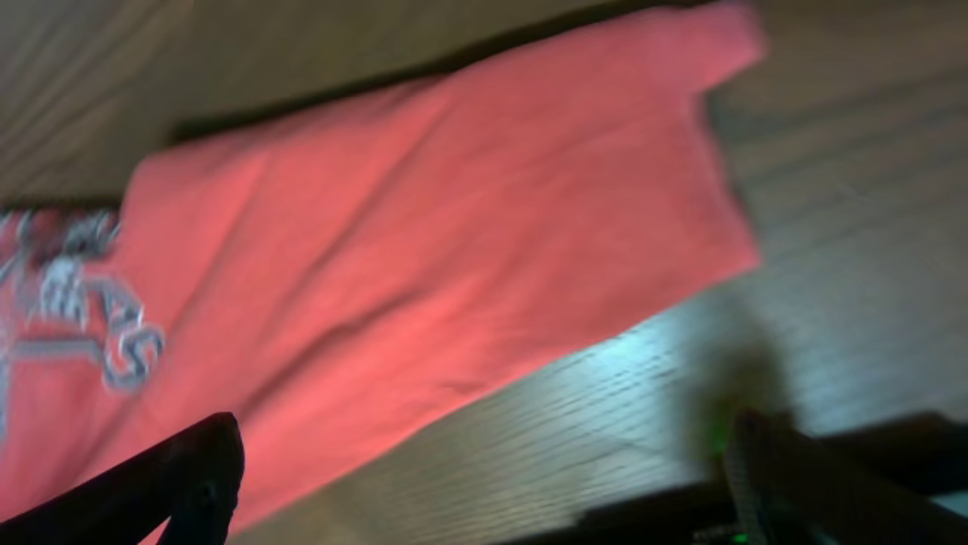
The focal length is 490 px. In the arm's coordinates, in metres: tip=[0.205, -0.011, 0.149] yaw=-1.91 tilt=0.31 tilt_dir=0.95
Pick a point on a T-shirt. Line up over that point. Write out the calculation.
T-shirt: at (374, 250)
Spot straight below the gripper: (575, 240)
Gap right in the picture: about -0.109 m
Gap up in the picture: about -0.015 m
Picture right, in the arm's axes = (cos(yaw), sin(yaw)) = (cos(-1.91), sin(-1.91)) = (-0.333, -0.943)
Picture up, in the arm's axes = (-sin(yaw), cos(yaw)) = (0.943, -0.333)
Move = gap right * picture right + gap up * picture up = -0.109 * (-0.333, -0.943) + (-0.015) * (0.943, -0.333) = (0.022, 0.108) m
New position = tip + move = (0.205, -0.011) + (0.022, 0.108) = (0.227, 0.097) m
Distance to move = sqrt(0.022^2 + 0.108^2) = 0.110 m
Lined up to begin with (within 0.02 m)? 0.110 >= 0.02, so no
